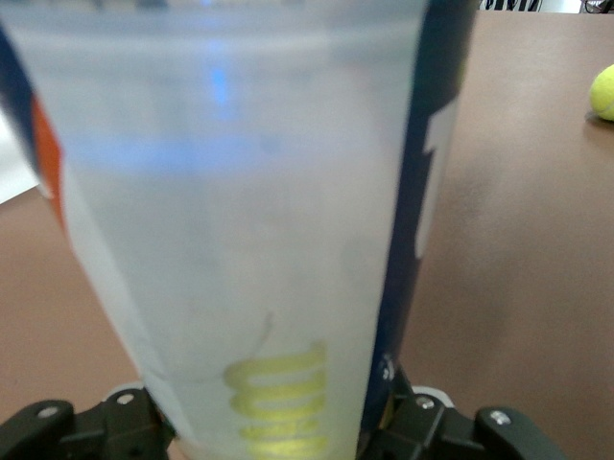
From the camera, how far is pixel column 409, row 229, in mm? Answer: 75 mm
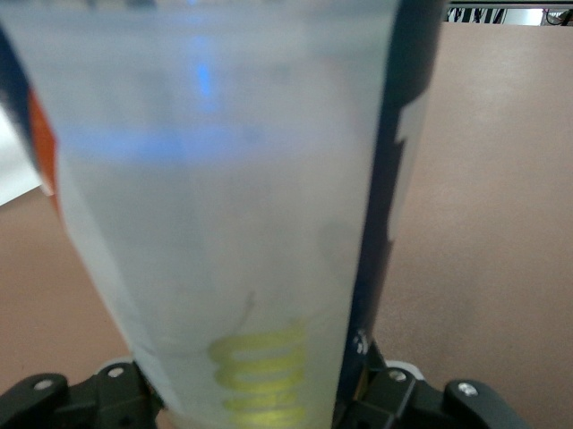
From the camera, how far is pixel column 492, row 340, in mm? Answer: 230 mm
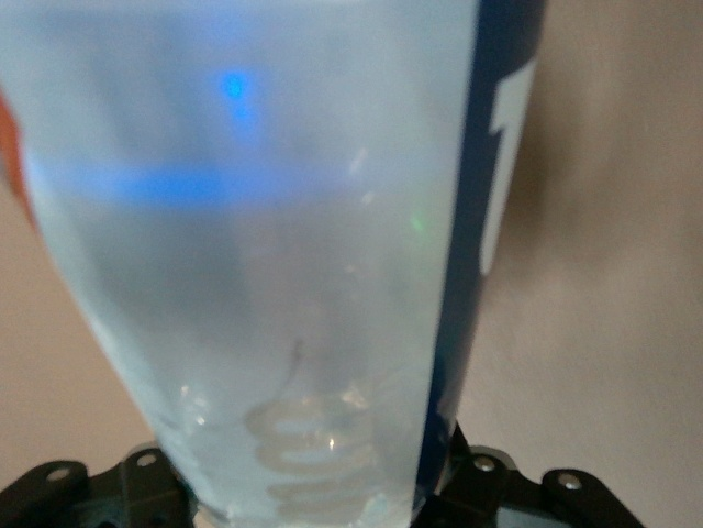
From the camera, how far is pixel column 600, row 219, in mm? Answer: 151 mm
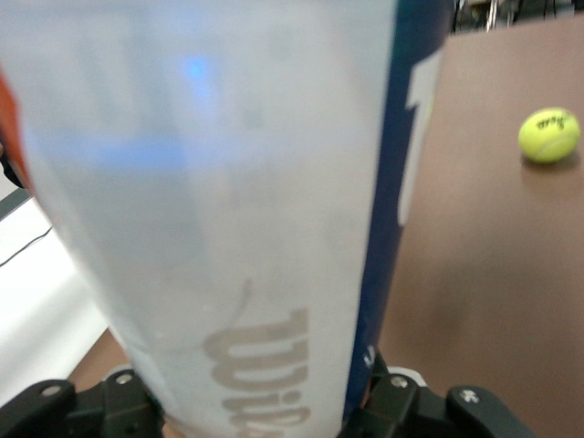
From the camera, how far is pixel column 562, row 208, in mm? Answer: 431 mm
